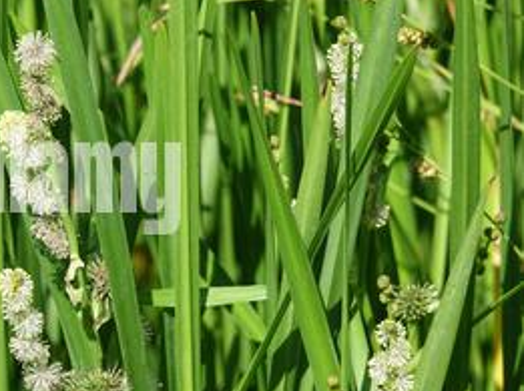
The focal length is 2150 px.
> What's the z-distance of the spot at pixel 177,207 from the camera?
106.6 centimetres
> Is the separation between the white flower cluster at 35,139 and the camera under 240 centimetres? Reply YES or NO.
YES
> Find the distance between the spot at pixel 408,371 and the camera.
104.5 centimetres
> Straight-line distance, the white flower cluster at 35,139 to the spot at pixel 408,371?
21.4 centimetres
> Judging from the image, how far is the spot at pixel 177,207 from the spot at pixel 59,261?
6.6 centimetres
> Tell me how far into the scene the spot at pixel 93,295 sits, measured from the camera.
107.2 centimetres
> Where along the depth axis is the spot at pixel 59,261, counting from the camera?
107.8 centimetres
